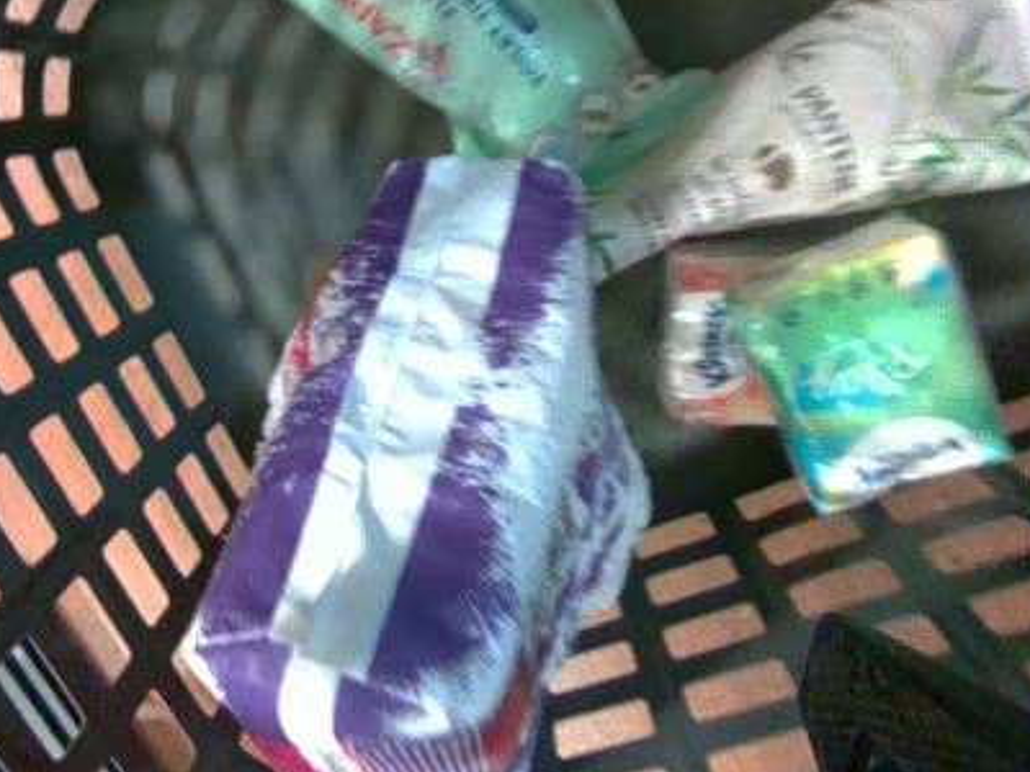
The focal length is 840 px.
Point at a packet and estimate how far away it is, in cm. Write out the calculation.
Pixel: (851, 312)
Edge pixels: (827, 244), (907, 483)
Span in pixels = √((907 − 827)² + (483 − 244)²) = 252 px
Real span ≈ 7.1 cm
Depth = focal length × real span / span in pixels = 840 × 7.1 / 252 = 23.7 cm
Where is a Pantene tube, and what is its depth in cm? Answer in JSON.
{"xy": [897, 104], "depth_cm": 21.3}
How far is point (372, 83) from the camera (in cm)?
26.1
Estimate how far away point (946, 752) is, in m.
0.07
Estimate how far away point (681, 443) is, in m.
0.29
